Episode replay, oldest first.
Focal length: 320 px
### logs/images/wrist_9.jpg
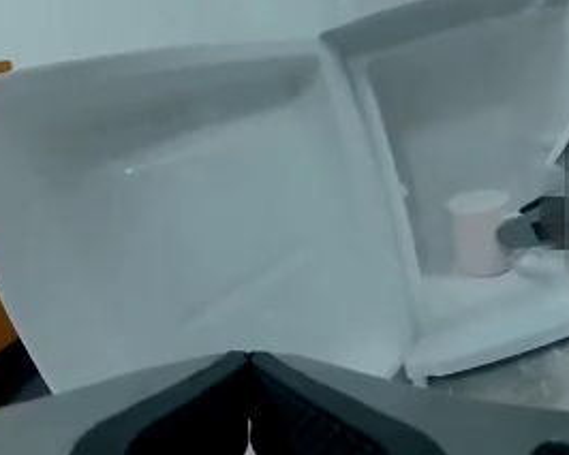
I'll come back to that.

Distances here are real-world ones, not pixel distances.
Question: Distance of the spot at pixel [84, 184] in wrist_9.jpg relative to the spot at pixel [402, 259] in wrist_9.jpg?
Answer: Straight line: 317 mm.

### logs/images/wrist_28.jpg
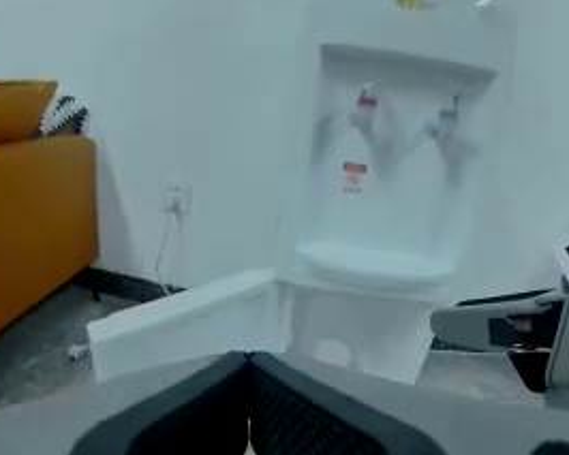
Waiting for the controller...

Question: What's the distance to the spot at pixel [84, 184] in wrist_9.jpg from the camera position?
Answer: Around 150 mm.

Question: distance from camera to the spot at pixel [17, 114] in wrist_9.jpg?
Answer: Depth: 119 mm.

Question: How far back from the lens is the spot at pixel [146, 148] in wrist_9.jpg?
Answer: Depth: 179 mm.

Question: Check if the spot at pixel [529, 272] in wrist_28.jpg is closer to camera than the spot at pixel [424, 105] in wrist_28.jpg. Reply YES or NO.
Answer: NO

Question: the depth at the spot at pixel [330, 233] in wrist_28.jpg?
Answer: I'd say 498 mm.

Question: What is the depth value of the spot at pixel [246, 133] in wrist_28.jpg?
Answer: About 785 mm from the camera.

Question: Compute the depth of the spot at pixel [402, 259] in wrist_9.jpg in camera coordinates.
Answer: I'd estimate 352 mm.

